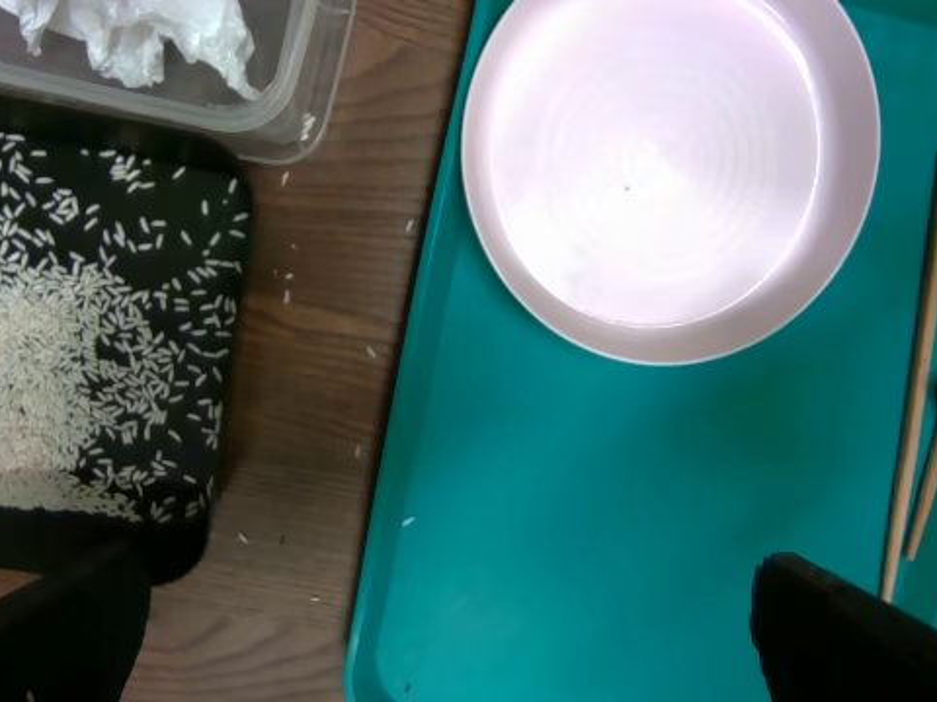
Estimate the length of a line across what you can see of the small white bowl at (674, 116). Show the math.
Actual span ≈ 18.4 cm
Edge pixels: (465, 182), (873, 182)
Span in the image = 873 - 465 = 408 px
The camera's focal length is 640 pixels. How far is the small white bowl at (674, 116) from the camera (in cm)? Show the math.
Distance = focal length · actual span / span in the image = 640 · 18.4 / 408 = 28.9 cm
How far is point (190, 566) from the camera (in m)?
0.299
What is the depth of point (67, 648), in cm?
7.6
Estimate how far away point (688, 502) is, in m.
0.321
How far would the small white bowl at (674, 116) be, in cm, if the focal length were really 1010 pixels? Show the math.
Distance = focal length · actual span / span in the image = 1010 · 18.4 / 408 = 45.5 cm
